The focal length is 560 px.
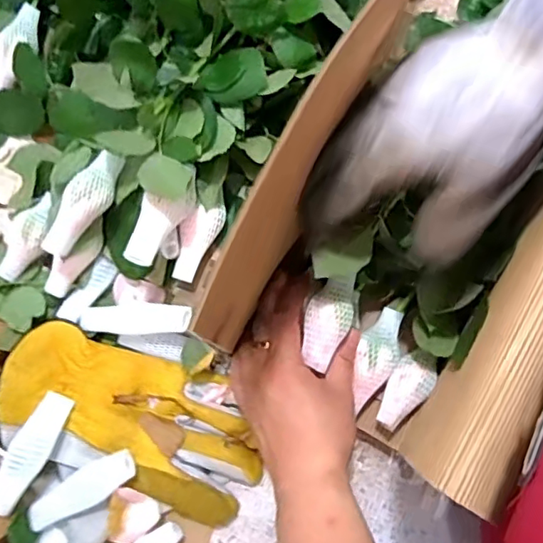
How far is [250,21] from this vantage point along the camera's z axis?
43.6cm

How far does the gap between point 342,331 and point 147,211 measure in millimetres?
161

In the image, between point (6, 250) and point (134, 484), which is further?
point (6, 250)

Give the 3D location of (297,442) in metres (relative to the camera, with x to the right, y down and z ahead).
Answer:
(0.016, 0.105, 0.345)

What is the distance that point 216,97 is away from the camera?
1.438ft

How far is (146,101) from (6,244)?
0.183 meters

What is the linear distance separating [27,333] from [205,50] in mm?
261

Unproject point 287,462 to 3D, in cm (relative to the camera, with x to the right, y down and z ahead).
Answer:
(1.0, 11.6, 34.2)

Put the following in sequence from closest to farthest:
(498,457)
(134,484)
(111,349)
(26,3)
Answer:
(498,457)
(134,484)
(111,349)
(26,3)

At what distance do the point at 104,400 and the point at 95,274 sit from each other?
10.5cm

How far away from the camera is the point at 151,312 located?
0.446 m

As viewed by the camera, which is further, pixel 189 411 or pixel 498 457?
pixel 189 411

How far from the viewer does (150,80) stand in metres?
0.434

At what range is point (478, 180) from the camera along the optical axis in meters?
0.290

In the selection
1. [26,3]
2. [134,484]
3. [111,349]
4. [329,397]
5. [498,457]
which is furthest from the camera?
[26,3]

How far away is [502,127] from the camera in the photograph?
0.278 meters

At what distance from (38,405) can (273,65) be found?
0.320 meters

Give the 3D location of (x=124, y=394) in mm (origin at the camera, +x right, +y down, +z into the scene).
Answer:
(-112, 94, 436)

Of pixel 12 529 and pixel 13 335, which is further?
pixel 13 335

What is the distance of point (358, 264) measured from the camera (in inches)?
14.22

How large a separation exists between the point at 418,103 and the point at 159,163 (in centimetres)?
20.4

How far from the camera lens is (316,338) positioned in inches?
14.71

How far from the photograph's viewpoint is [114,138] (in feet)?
1.351
